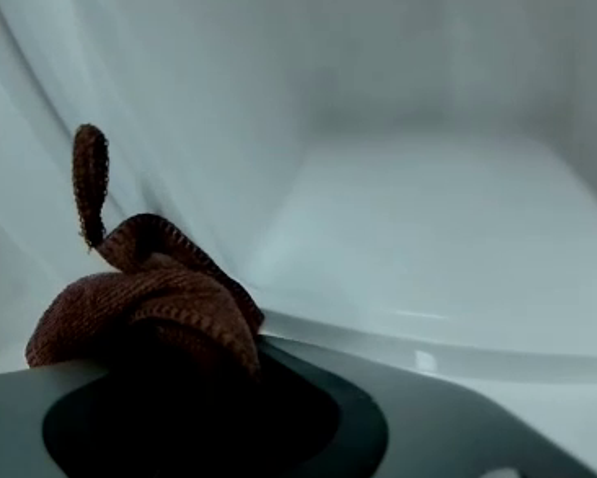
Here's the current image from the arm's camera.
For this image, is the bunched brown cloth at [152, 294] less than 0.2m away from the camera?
yes
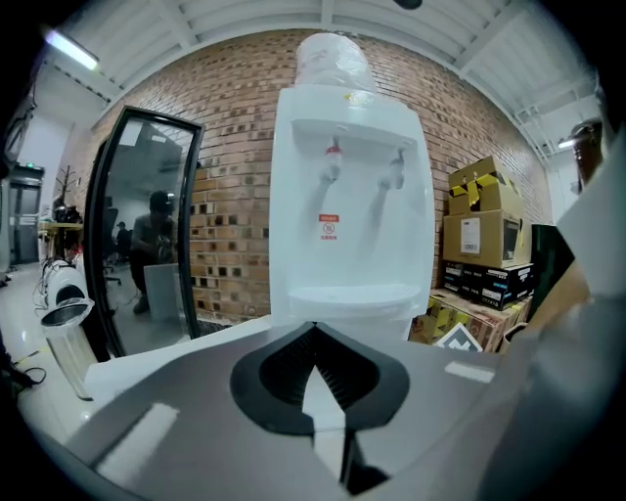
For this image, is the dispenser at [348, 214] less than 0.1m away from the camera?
no
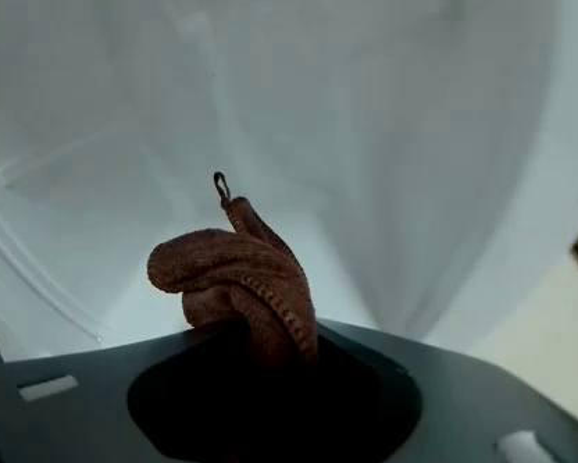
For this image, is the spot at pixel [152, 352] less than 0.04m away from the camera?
no
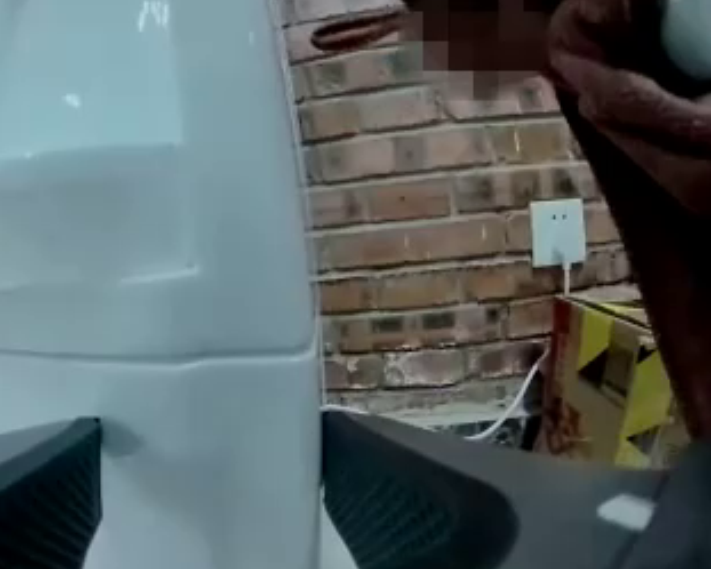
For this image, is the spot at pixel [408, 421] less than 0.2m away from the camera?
no
